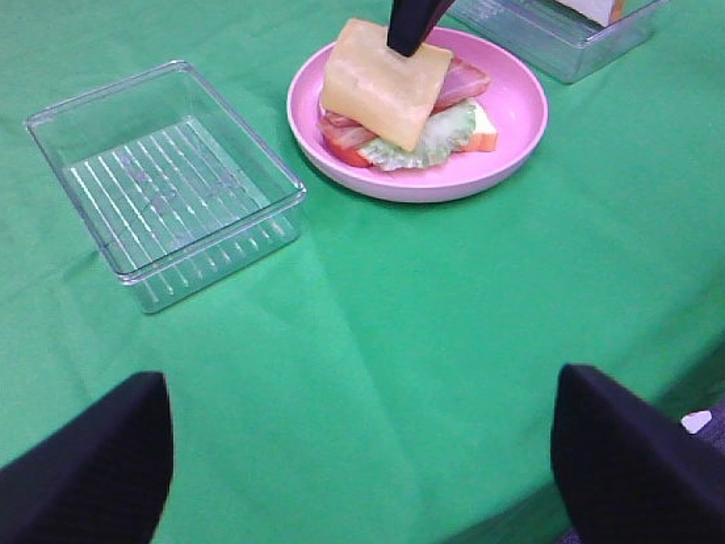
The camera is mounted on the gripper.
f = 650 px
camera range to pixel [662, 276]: 0.450 meters
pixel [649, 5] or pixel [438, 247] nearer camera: Pixel [438, 247]
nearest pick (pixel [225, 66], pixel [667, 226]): Pixel [667, 226]
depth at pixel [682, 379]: 0.421 meters
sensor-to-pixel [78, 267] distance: 0.454 meters
